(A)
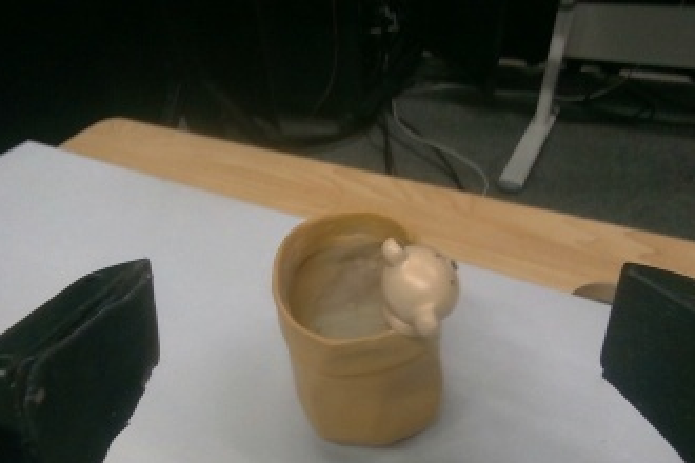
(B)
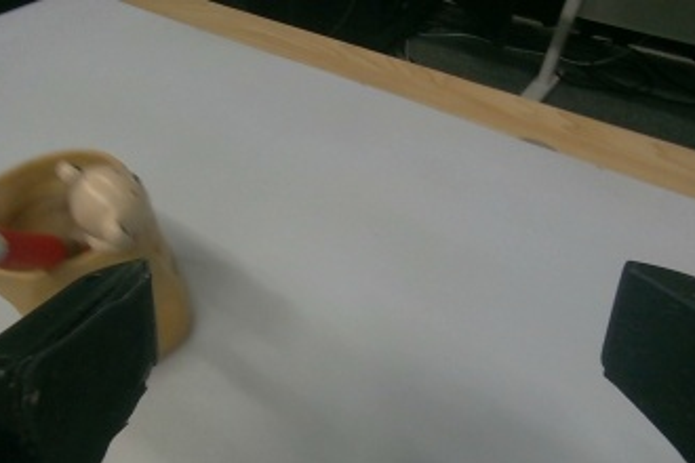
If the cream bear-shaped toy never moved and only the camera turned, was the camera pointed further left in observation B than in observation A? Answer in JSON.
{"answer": "no"}
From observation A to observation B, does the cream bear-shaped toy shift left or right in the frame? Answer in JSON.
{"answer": "left"}
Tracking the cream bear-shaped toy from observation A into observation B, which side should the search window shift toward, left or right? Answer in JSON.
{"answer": "left"}
